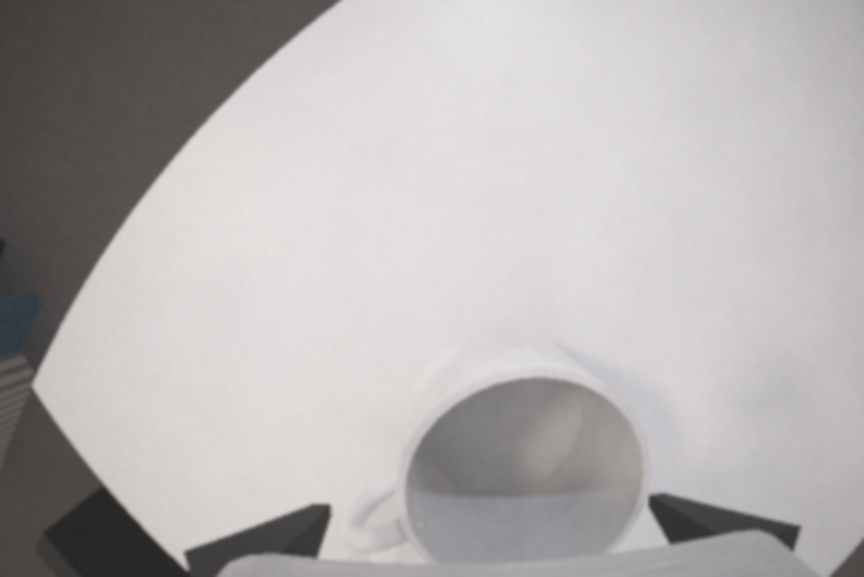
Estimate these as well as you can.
Measured along the approach axis, the fingertips are short of pixel [588, 7] by 3 inches.
Lining the jaws up with pixel [588, 7] requires a translation of 2 inches right and 9 inches up.
Looking down the gripper's axis, the fingertips are behind pixel [450, 160] by 3 inches.
To line up with pixel [450, 160], the gripper must shift left.
